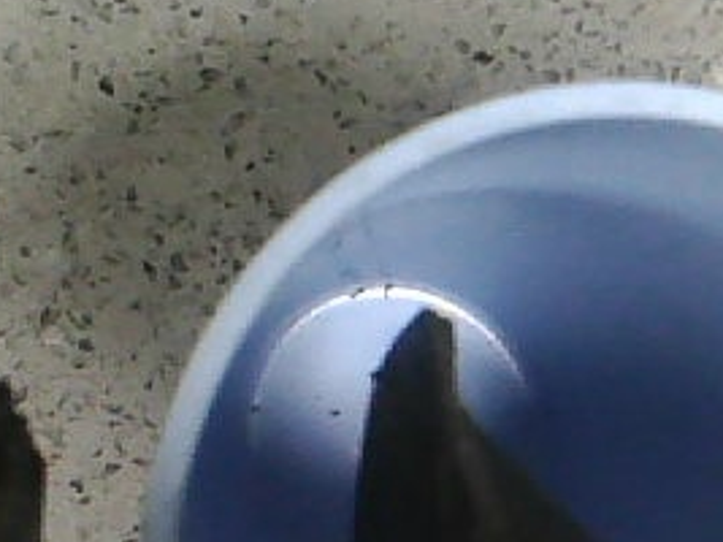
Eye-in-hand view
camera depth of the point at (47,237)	8.0 inches
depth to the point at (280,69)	8.3 inches
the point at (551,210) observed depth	6.1 inches
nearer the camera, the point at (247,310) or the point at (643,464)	the point at (247,310)
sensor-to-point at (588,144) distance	4.8 inches
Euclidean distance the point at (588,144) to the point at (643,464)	2.8 inches
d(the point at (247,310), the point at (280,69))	4.4 inches
